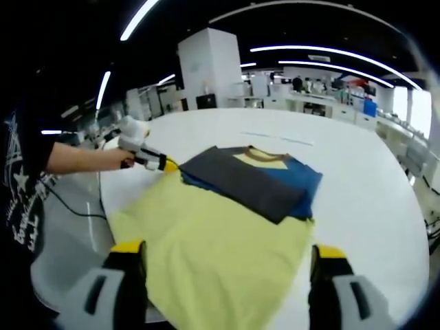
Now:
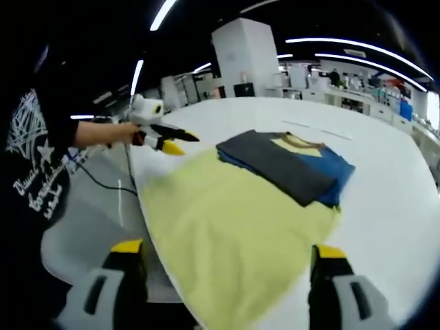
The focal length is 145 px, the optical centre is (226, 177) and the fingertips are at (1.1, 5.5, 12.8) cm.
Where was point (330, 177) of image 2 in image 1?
[299, 188]
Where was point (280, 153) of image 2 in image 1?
[245, 170]
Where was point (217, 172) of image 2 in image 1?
[183, 196]
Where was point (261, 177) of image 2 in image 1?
[228, 197]
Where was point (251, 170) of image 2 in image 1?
[217, 192]
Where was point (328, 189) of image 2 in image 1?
[299, 202]
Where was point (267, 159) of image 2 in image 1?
[232, 177]
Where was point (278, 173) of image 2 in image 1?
[245, 192]
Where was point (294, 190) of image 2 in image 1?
[264, 207]
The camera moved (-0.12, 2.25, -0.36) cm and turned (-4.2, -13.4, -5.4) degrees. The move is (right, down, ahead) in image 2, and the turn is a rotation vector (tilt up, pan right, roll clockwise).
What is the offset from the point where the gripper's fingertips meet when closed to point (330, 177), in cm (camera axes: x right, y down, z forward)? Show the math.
Match in image 1: (299, 188)
Lens distortion: too large to triangulate
Depth: about 22.5 cm
Right of the camera: about 19.7 cm
Down from the camera: about -0.2 cm
Offset = (right, down, depth) - fingertips = (19.7, -0.2, 22.5) - (1.1, 5.5, 12.8) = (18.6, -5.7, 9.7) cm
Between the fingers? no
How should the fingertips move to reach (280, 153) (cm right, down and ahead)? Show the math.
Match in image 1: (245, 170)
Lens distortion: small
With the camera's turn undone = (245, 170) rotated by (4.2, 13.4, 5.4) degrees = (283, 162)
Parallax in y = 162 - 153 = 9 px, too small to triangulate
Depth: about 32.3 cm
Right of the camera: about 12.8 cm
Down from the camera: about -5.7 cm
Offset = (right, down, depth) - fingertips = (12.8, -5.7, 32.3) - (1.1, 5.5, 12.8) = (11.7, -11.2, 19.5) cm
Between the fingers? no
